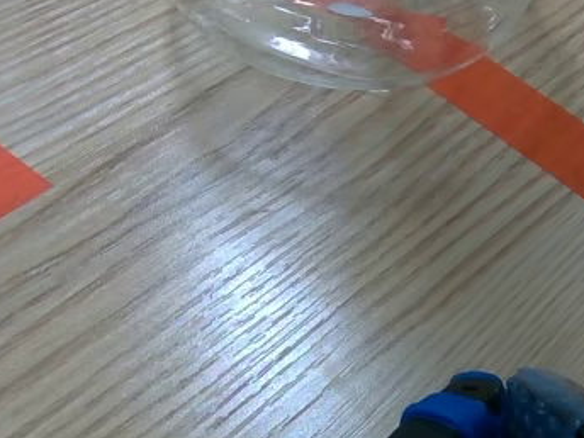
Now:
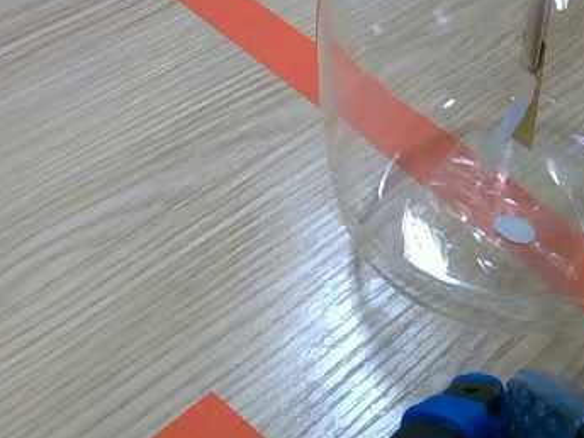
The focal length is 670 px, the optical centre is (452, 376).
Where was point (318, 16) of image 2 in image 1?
out of view
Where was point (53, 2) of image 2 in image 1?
out of view
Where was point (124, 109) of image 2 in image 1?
out of view
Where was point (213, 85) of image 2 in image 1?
out of view
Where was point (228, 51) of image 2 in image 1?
out of view
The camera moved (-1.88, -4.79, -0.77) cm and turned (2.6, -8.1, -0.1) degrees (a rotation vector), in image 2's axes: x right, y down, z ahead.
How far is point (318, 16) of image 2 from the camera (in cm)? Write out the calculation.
Match in image 1: out of view, so can't triangulate
Depth by eye ≈ 22.9 cm
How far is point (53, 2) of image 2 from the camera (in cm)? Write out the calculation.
Match in image 1: out of view, so can't triangulate
Depth by eye ≈ 23.8 cm
